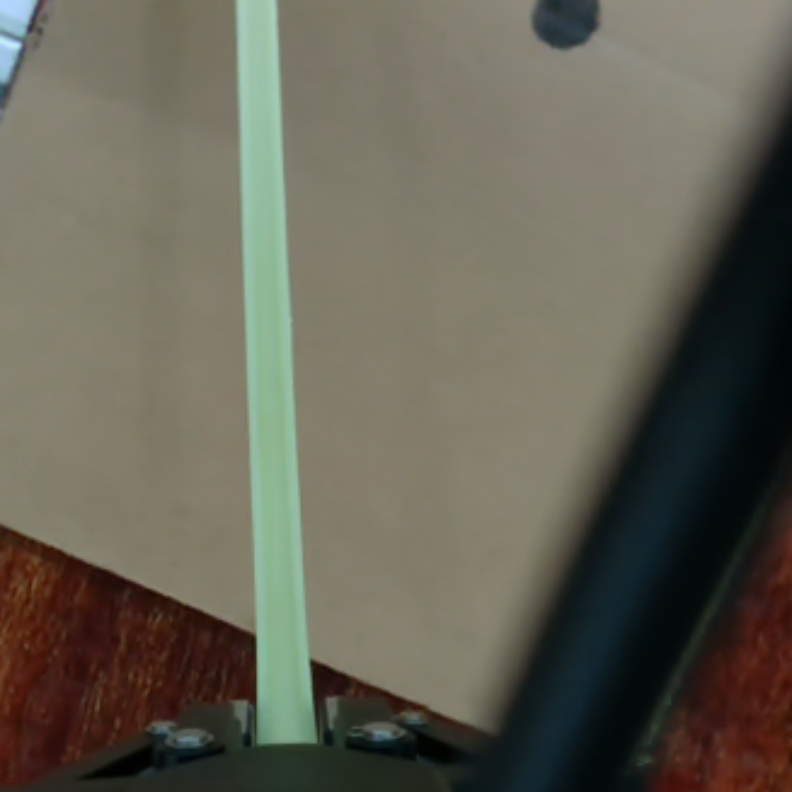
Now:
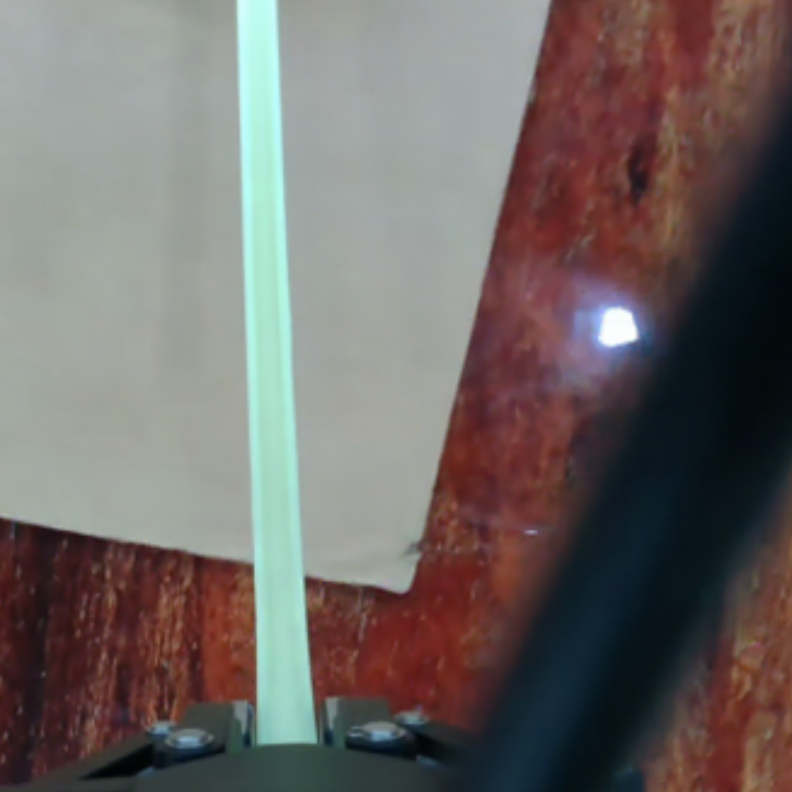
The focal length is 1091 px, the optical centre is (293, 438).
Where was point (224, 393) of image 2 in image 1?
[497, 565]
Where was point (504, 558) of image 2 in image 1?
[720, 775]
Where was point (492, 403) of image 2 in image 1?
[739, 625]
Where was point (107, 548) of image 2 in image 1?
[351, 688]
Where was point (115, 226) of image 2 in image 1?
[434, 391]
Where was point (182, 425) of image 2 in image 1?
[452, 586]
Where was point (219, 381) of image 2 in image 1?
[495, 552]
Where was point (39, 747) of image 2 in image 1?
out of view
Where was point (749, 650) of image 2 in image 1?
out of view
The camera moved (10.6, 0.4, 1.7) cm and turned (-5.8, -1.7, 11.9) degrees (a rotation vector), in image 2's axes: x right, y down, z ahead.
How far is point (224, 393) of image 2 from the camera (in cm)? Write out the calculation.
Same point in image 1: (497, 565)
Lens distortion: small
Corrected for the turn = (497, 565) rotated by (5.8, 1.7, -11.9) degrees = (540, 407)
Shift in x = 540 - 224 = 316 px
Pixels from centre = 540 - 293 = 247 px
Depth = (focal length * move right - pixels from centre * move ahead) / shift = (1091 * 10.6 - 247 * 1.7) / 316 = (11564.6 - 419.9) / 316 = 11144.7 / 316 = 35.3 cm
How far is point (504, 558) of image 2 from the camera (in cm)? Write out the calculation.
Same point in image 1: (720, 775)
Lens distortion: small
Corrected for the turn = (720, 775) rotated by (5.8, 1.7, -11.9) degrees = (797, 565)
Shift in x = 797 - 504 = 293 px
Pixels from centre = 797 - 293 = 504 px
Depth = (focal length * move right - pixels from centre * move ahead) / shift = (1091 * 10.6 - 504 * 1.7) / 293 = (11564.6 - 856.8) / 293 = 10707.8 / 293 = 36.5 cm
